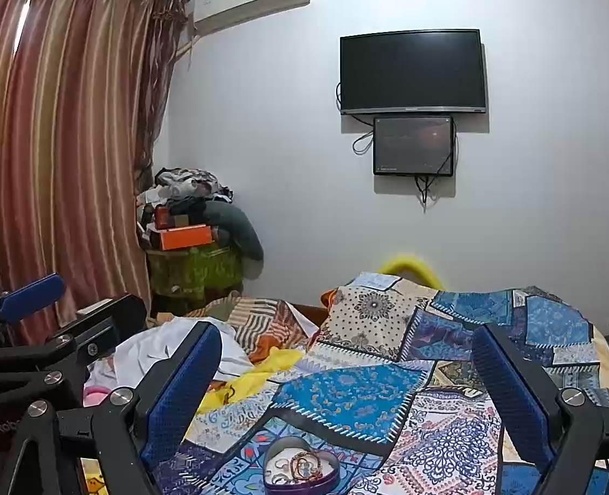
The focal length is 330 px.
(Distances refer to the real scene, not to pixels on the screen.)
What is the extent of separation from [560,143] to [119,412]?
1.78 metres

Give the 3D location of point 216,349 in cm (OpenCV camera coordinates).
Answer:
(-3.3, 3.8, 11.8)

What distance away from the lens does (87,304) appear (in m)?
1.61

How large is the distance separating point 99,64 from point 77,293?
1371mm

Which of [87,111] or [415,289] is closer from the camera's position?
[415,289]

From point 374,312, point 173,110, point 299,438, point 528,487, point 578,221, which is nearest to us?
point 528,487

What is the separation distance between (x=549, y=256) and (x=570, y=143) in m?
0.58

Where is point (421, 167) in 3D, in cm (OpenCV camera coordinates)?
(54.5, -37.6, 148.3)

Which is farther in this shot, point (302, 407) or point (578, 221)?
point (578, 221)

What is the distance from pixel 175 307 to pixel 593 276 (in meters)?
2.31

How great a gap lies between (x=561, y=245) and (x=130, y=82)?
9.016 feet

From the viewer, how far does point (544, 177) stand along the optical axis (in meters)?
1.28

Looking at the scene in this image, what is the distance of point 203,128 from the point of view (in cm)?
210.4

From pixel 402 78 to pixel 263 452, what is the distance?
159.8cm

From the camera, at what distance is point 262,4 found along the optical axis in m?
1.66

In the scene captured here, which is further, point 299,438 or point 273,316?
point 273,316

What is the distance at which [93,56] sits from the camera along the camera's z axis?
1.52 m

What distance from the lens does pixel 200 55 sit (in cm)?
202.8

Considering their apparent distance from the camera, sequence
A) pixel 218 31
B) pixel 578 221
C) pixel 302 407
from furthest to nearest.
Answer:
pixel 218 31
pixel 578 221
pixel 302 407

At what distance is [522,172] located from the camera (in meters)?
1.33

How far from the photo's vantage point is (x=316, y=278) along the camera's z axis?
1.93 meters

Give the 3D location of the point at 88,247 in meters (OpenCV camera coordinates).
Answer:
(-1.243, 0.008, 1.634)

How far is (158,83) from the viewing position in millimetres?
2016
